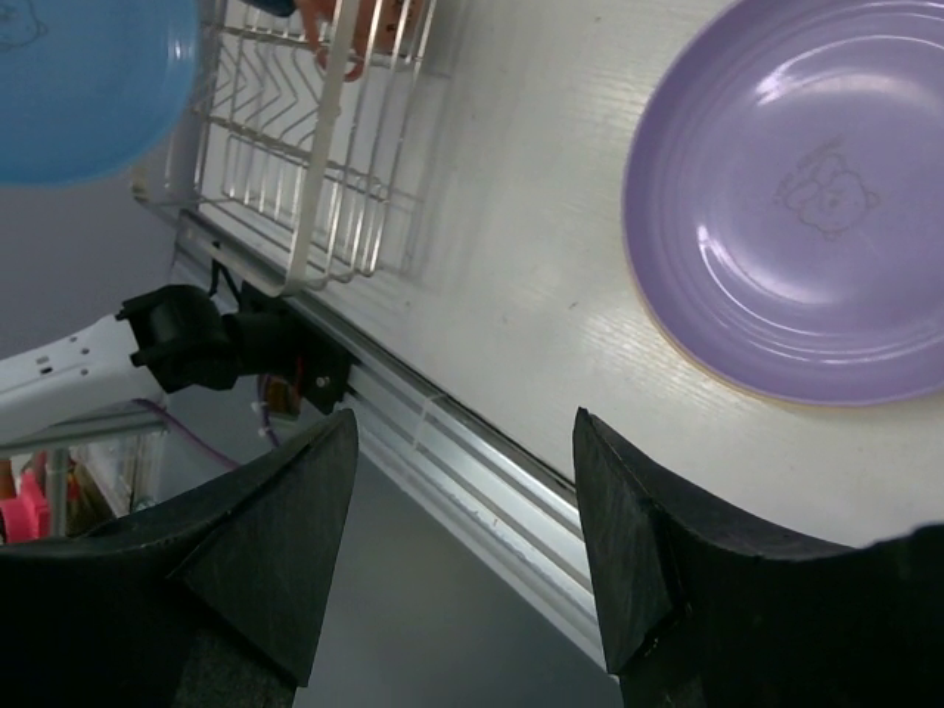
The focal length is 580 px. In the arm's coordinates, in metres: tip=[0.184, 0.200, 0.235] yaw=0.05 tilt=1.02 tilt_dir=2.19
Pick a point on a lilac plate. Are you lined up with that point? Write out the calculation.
Lilac plate: pixel (785, 185)
Going straight down, the gripper lands at: (733, 365)
Offset right in the picture: about 0.020 m
Offset up in the picture: about 0.089 m
Picture right, in the arm's axes = (cos(yaw), sin(yaw)) = (cos(0.05), sin(0.05)) = (0.999, 0.050)
Picture up, in the arm's axes = (-sin(yaw), cos(yaw)) = (-0.050, 0.999)
Move = offset right * picture right + offset up * picture up = 0.020 * (0.999, 0.050) + 0.089 * (-0.050, 0.999) = (0.016, 0.090) m
Goal = tip + move = (0.184, 0.200) + (0.016, 0.090) = (0.200, 0.290) m
Distance to move = sqrt(0.016^2 + 0.090^2) = 0.091 m
Lined up (within 0.02 m)? 0.091 >= 0.02, so no
